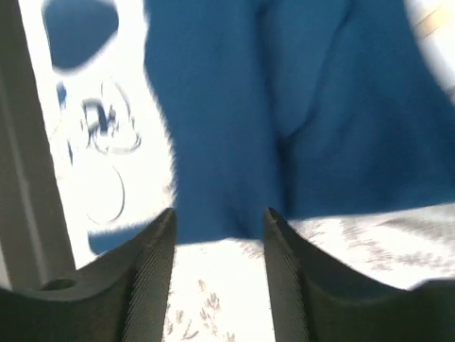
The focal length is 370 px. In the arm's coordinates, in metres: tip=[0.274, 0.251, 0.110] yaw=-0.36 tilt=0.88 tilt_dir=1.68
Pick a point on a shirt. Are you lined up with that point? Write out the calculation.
Shirt: pixel (316, 79)
Where the gripper would land if lowered vertically: (286, 187)
Error right in the picture ≈ 0.015 m
Error up in the picture ≈ 0.061 m
Picture right, in the arm's axes = (cos(yaw), sin(yaw)) = (cos(-0.36), sin(-0.36)) = (0.936, -0.352)
Picture up, in the arm's axes = (-sin(yaw), cos(yaw)) = (0.352, 0.936)
Move = error right × picture right + error up × picture up = 0.015 × (0.936, -0.352) + 0.061 × (0.352, 0.936) = (0.036, 0.052) m
Target = tip + move = (0.274, 0.251) + (0.036, 0.052) = (0.310, 0.303) m
Length of the move = √(0.036² + 0.052²) = 0.063 m
Lined up (within 0.02 m)? 0.063 ≥ 0.02, so no
